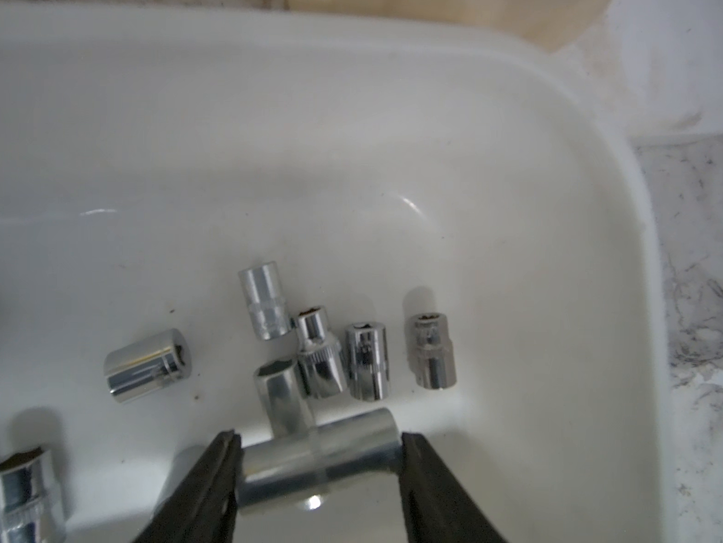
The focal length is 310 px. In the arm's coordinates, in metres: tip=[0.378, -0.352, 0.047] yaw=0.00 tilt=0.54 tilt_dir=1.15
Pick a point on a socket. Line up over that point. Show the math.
Socket: pixel (320, 457)
Where the gripper would land: (317, 447)
Gap right in the image ≈ -0.003 m
Gap up in the image ≈ 0.005 m (measured in the arm's xy plane; from this camera angle, the point appears below the landing spot)
Image right, in the arm's axes = (cos(yaw), sin(yaw)) = (cos(0.00), sin(0.00)) = (1.000, 0.000)
Image up, in the arm's axes = (-sin(yaw), cos(yaw)) = (0.000, 1.000)
Move = gap right × image right + gap up × image up = -0.003 × (1.000, 0.000) + 0.005 × (0.000, 1.000) = (-0.003, 0.005) m
Target = tip + move = (0.378, -0.352) + (-0.003, 0.005) = (0.375, -0.347) m
Distance to move = √((-0.003)² + 0.005²) = 0.006 m
Already lined up (within 0.02 m)? 0.006 < 0.02, so yes
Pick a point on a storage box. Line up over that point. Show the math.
Storage box: pixel (631, 239)
Where the gripper would land: (317, 447)
Gap right in the image ≈ 0.066 m
Gap up in the image ≈ 0.057 m
Image right, in the arm's axes = (cos(yaw), sin(yaw)) = (cos(0.00), sin(0.00)) = (1.000, 0.000)
Image up, in the arm's axes = (-sin(yaw), cos(yaw)) = (0.000, 1.000)
Move = gap right × image right + gap up × image up = 0.066 × (1.000, 0.000) + 0.057 × (0.000, 1.000) = (0.066, 0.057) m
Target = tip + move = (0.378, -0.352) + (0.066, 0.057) = (0.444, -0.295) m
Distance to move = √(0.066² + 0.057²) = 0.087 m
Already lined up (within 0.02 m)? 0.087 ≥ 0.02, so no
